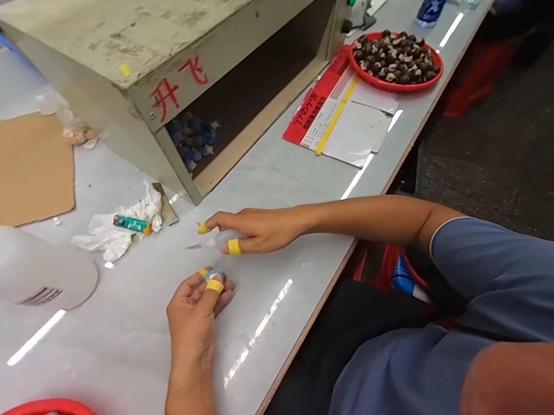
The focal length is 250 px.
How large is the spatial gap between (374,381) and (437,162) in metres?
1.353

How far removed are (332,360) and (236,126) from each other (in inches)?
21.91

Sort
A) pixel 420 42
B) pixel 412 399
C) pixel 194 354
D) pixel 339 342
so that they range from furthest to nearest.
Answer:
pixel 420 42 → pixel 339 342 → pixel 194 354 → pixel 412 399

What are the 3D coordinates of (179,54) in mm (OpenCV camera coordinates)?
(-123, -193, 316)

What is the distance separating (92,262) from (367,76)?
74.9 centimetres

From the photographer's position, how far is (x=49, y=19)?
0.338 m

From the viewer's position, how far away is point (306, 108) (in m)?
0.642

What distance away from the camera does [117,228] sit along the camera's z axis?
0.488m

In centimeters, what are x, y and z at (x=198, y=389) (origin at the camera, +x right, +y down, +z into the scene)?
(-10.3, 23.9, 32.9)

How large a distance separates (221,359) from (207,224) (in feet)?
0.711

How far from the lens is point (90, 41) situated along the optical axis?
317 mm

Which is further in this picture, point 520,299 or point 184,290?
point 184,290

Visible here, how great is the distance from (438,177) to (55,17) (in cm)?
158.0

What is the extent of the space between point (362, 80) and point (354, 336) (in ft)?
2.037

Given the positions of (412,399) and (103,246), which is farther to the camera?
(103,246)

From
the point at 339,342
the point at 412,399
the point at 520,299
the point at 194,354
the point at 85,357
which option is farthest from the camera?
the point at 339,342

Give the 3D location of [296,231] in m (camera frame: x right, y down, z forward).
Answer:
(0.029, 0.036, 0.379)

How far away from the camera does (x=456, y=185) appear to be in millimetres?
1357

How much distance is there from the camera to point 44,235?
0.485m

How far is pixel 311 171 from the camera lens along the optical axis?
612 mm

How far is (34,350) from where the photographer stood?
0.404 meters

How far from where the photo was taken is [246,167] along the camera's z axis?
56.0cm

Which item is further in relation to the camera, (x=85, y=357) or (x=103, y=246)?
(x=103, y=246)
